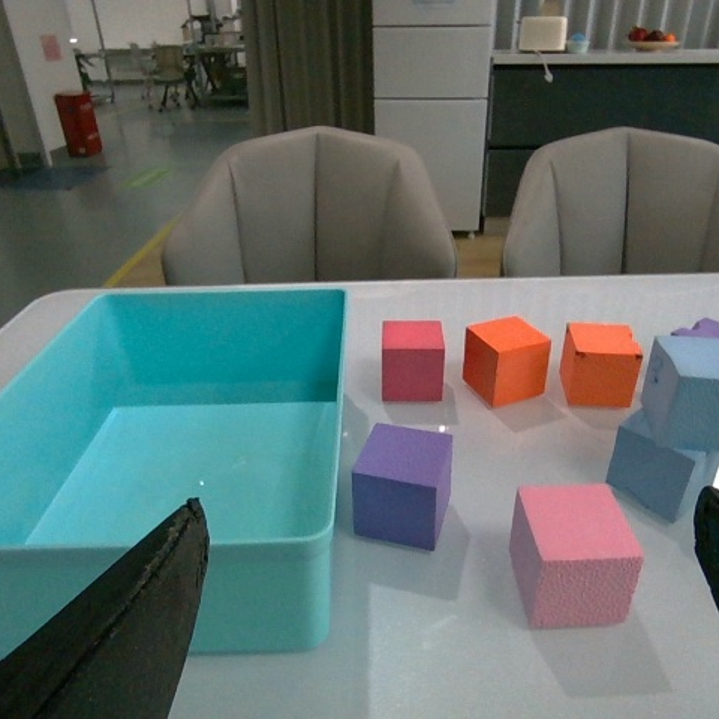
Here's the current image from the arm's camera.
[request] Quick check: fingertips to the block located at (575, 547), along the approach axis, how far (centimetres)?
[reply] 16.4 centimetres.
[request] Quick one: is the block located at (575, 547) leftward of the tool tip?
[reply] No.
